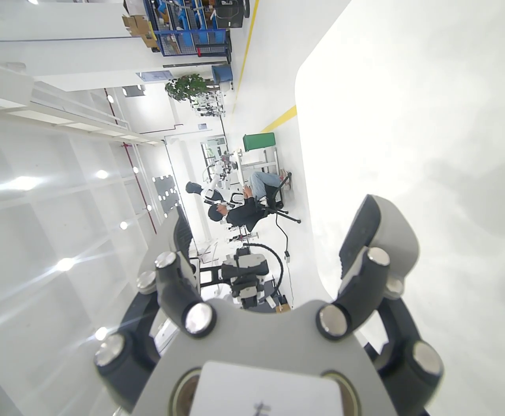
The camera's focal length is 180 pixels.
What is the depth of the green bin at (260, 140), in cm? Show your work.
Actual size ≈ 47.0 cm
Edge pixels: (243, 143), (274, 139)
Size in the image = √((274 - 243)² + (143 - 139)²) = 31 px
Depth = focal length · actual size / size in the image = 180 · 47.0 / 31 = 272.9 cm
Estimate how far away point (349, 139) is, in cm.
29.7
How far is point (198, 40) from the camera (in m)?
4.022
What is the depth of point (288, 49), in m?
1.770
